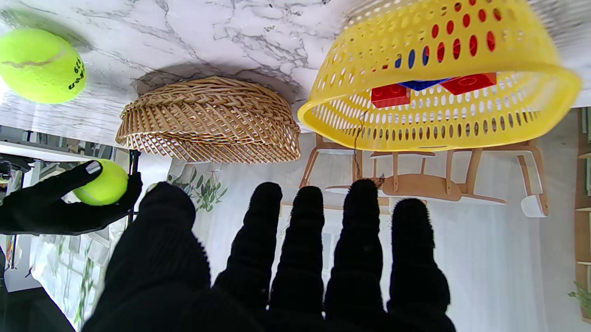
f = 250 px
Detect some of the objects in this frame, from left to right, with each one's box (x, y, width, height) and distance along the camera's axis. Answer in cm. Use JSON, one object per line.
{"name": "wicker basket", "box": [116, 77, 185, 87], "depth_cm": 26.7}
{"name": "green potted plant", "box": [169, 168, 59, 44], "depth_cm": 98.0}
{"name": "yellow plastic basket", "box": [298, 0, 283, 151], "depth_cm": 14.6}
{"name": "wooden chair", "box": [299, 134, 63, 54], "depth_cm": 78.3}
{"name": "red toy block", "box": [371, 84, 39, 24], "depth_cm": 22.7}
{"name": "wooden chair", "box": [382, 149, 124, 56], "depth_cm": 62.1}
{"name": "red toy block", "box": [440, 73, 56, 22], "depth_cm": 21.5}
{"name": "wooden chair", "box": [483, 139, 66, 79], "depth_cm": 55.7}

